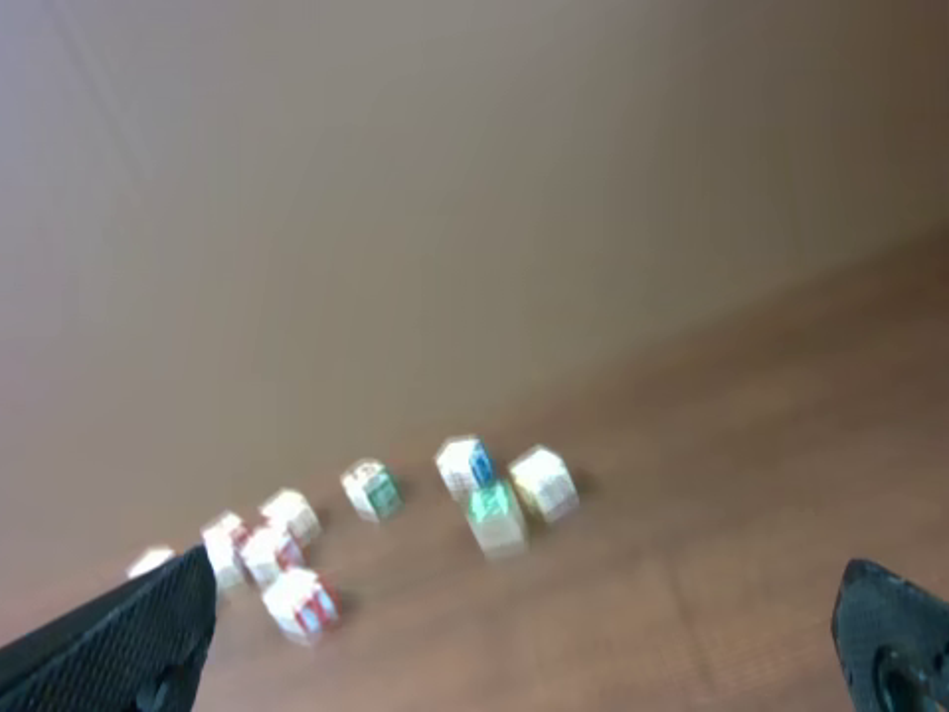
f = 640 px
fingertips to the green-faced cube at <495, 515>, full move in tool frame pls left: 0.9 inches, then down: 8.0 inches, then forward: 10.8 inches
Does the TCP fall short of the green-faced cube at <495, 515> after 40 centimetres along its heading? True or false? false
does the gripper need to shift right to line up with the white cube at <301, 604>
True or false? false
